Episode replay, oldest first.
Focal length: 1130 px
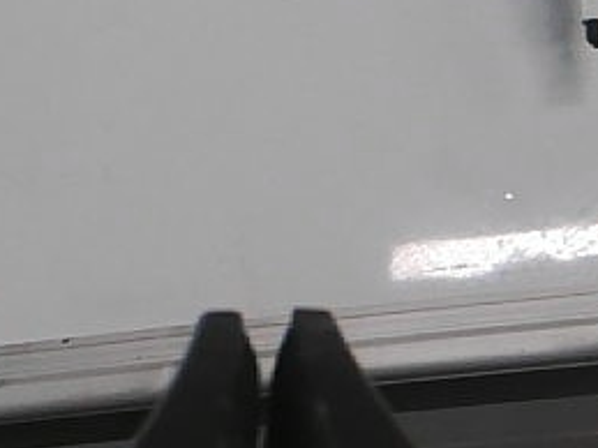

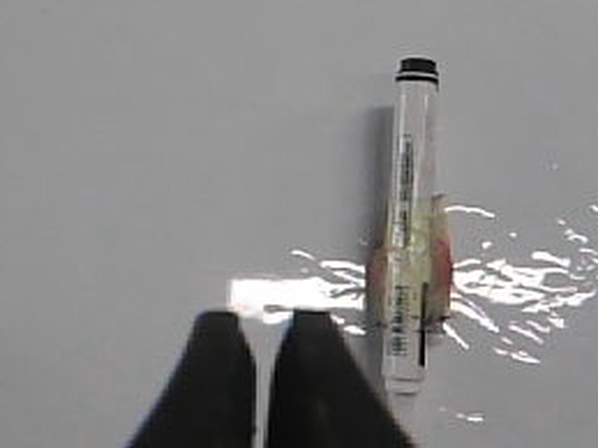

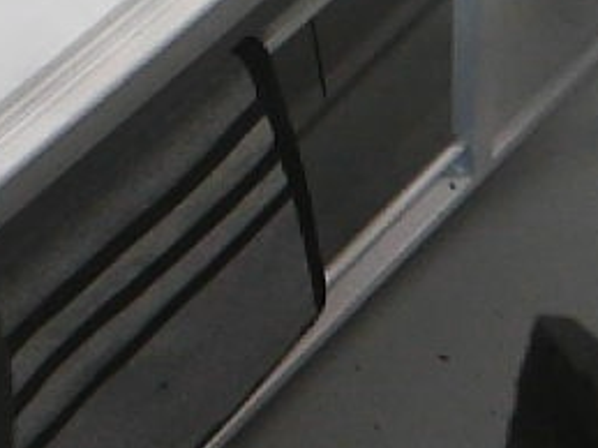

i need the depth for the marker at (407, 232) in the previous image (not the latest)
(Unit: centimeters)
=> Looks like 40.1 centimeters.
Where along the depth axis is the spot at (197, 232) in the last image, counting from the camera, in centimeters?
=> Its depth is about 51.4 centimeters.
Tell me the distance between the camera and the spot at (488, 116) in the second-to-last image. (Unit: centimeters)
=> About 43.6 centimeters.
